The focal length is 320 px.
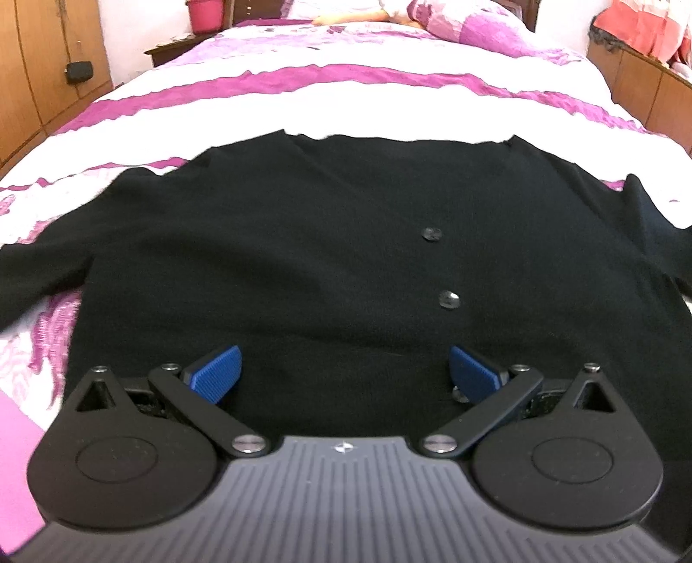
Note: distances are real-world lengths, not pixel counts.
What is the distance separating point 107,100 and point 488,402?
3.122ft

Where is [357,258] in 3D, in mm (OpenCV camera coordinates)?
(6, -8, 189)

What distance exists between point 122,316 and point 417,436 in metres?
0.166

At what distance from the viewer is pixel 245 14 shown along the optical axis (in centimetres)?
136.1

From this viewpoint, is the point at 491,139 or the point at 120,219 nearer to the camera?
the point at 120,219

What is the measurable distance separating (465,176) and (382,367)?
0.190 meters

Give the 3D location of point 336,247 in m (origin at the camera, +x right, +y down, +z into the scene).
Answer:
(-0.006, -0.015, 0.193)

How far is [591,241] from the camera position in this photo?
8.14 inches

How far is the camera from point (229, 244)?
0.187m

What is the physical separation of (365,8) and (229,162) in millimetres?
1593

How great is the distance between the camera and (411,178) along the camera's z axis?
252mm

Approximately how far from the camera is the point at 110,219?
211mm

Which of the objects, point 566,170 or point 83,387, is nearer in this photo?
point 83,387

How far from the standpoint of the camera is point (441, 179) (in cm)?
25.2

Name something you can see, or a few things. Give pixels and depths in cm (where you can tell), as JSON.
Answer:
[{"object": "black buttoned cardigan", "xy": [302, 242], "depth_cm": 19.3}, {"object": "wardrobe", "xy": [38, 78]}, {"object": "pink bin", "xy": [203, 14], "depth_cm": 128.5}]

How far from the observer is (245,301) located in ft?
0.548

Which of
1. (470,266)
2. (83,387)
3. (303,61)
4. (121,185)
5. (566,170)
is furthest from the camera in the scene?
(303,61)

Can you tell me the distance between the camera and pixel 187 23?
146.2cm
